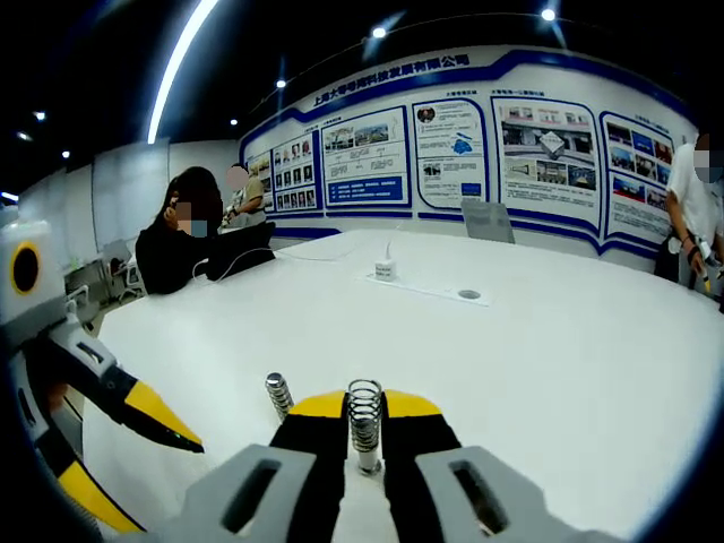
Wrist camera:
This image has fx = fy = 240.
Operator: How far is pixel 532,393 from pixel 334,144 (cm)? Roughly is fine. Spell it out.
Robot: two hundred ninety-five centimetres
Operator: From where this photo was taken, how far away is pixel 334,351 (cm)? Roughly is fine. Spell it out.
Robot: twenty-seven centimetres
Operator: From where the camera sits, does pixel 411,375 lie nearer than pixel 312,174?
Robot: yes
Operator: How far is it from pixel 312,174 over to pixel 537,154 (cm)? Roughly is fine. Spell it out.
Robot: two hundred sixty centimetres
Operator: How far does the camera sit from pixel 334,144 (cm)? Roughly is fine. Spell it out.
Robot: two hundred fifty centimetres
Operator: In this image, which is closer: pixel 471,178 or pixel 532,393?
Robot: pixel 532,393
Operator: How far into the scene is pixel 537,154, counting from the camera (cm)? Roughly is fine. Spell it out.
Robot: one hundred thirty-five centimetres
